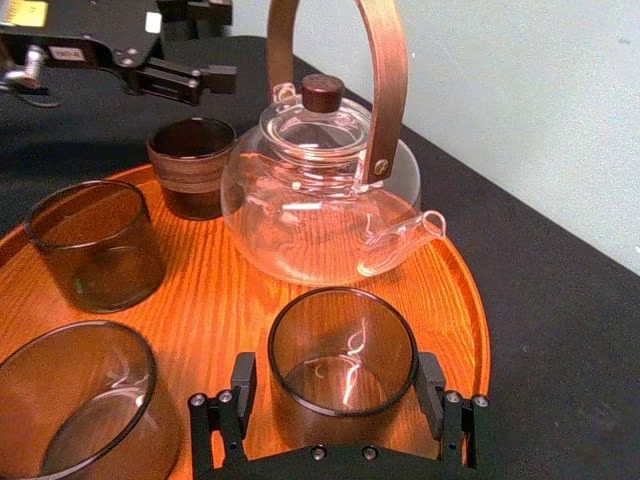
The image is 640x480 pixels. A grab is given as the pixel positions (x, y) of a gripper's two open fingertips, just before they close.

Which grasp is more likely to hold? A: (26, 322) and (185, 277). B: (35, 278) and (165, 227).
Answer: B

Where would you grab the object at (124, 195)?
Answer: [[24, 273], [170, 224]]

